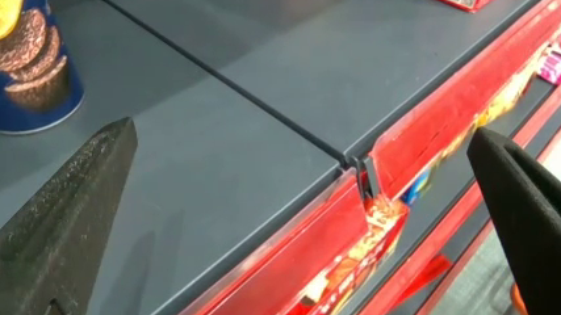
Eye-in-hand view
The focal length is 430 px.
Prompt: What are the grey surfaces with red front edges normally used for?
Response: Holding and displaying goods

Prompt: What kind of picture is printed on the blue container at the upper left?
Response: It has a picture of brown, round, rough-textured food pieces on it.

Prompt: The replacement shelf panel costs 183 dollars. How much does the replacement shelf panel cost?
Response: The replacement shelf panel costs 183 dollars.

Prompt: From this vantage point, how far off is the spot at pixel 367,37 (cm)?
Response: 35.7 centimeters

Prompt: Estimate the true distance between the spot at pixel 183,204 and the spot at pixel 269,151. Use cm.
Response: 6.2 centimeters

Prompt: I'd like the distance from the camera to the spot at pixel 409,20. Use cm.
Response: 37.8 centimeters

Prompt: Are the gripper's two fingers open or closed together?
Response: The gripper's two fingers are open, with a wide gap between them.

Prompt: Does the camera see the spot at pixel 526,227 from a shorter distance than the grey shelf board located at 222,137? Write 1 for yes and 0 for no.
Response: 1

